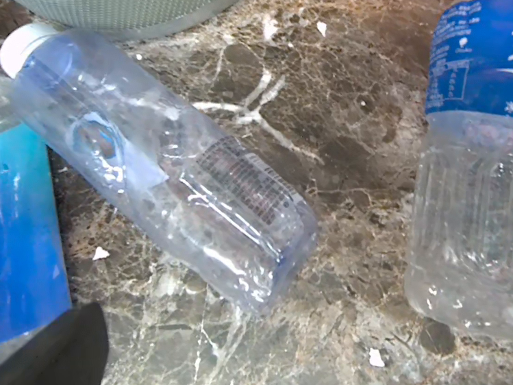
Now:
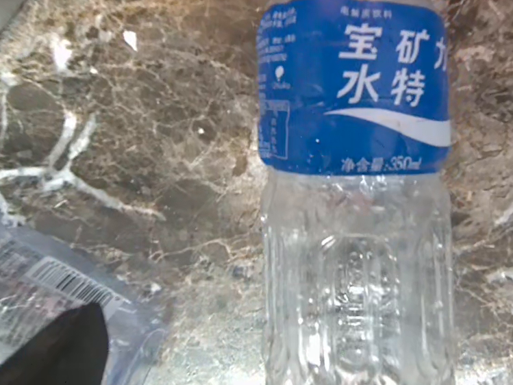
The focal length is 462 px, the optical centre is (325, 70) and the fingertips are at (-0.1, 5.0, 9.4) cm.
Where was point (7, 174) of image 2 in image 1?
[212, 106]
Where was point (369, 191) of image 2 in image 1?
out of view
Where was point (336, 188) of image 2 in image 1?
[497, 124]
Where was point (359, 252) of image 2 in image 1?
[509, 175]
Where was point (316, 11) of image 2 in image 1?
[497, 4]
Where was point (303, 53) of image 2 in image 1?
[483, 29]
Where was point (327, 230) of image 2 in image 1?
[486, 154]
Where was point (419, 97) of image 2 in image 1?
out of view
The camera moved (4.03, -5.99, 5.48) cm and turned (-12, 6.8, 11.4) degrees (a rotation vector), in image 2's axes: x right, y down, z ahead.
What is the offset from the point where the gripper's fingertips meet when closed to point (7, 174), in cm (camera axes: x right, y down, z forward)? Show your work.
Match in image 1: (212, 106)
Lens distortion: small
Without the rotation = (212, 106) rotated by (12, -6.8, -11.4) degrees = (152, 37)
Parallax in x = 152 - 7 = 145 px
Pixels from centre = 152 - 325 = -173 px
Depth = (focal length * move right - pixels from centre * move ahead) / parallax = (462 * 4.03 - (-173) * 5.48) / 145 = (1861.86 - (-948.04)) / 145 = 2809.9 / 145 = 19.4 cm
Right of the camera ~ -13.4 cm
Down from the camera ~ 4.1 cm
Offset = (right, down, depth) - fingertips = (-13.4, 4.1, 19.4) - (-0.1, 5.0, 9.4) = (-13.3, -0.9, 10.0) cm
Would closing now pinch that exact spot? no
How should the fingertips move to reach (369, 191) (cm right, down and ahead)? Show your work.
Match in image 1: out of view, so can't triangulate
Depth ~ 12.8 cm
Right of the camera ~ 1.2 cm
Down from the camera ~ 3.1 cm
Offset = (right, down, depth) - fingertips = (1.2, 3.1, 12.8) - (-0.1, 5.0, 9.4) = (1.3, -1.9, 3.4) cm
Would closing now pinch that exact spot? no
